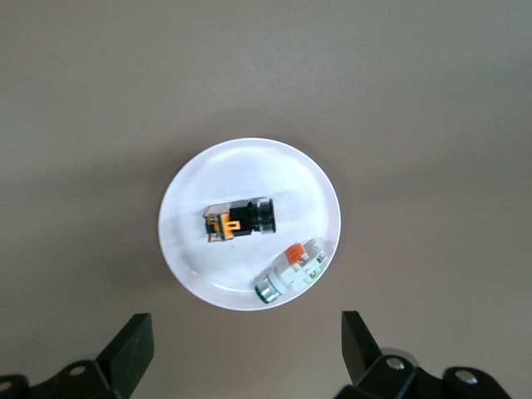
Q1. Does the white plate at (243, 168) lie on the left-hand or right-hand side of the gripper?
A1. left

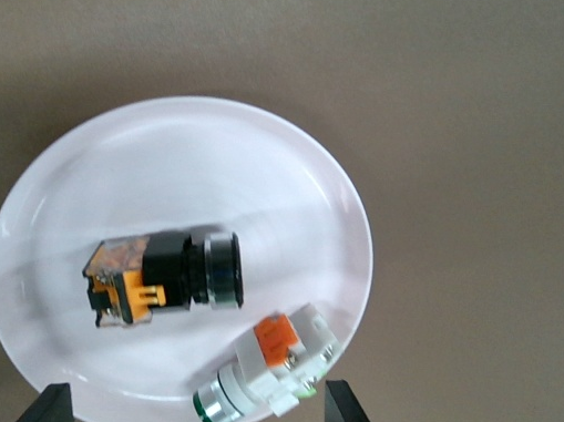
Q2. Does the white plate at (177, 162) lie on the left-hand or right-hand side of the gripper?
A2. left

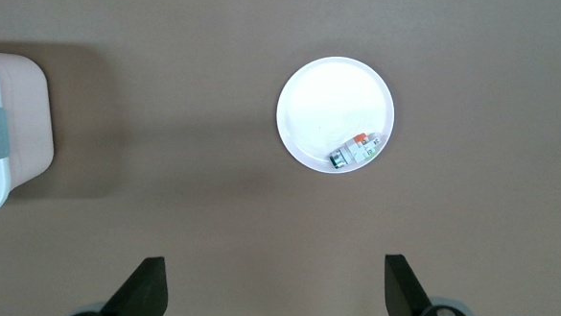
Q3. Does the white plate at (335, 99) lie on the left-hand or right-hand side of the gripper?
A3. right

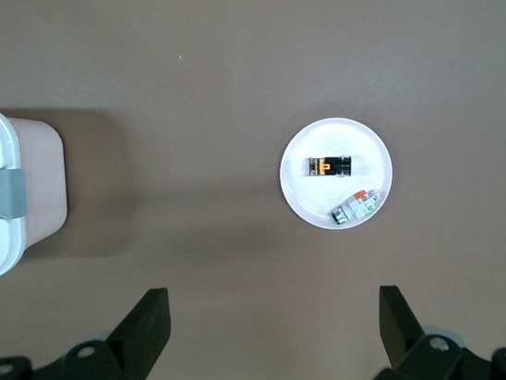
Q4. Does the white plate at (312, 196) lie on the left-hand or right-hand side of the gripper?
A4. right

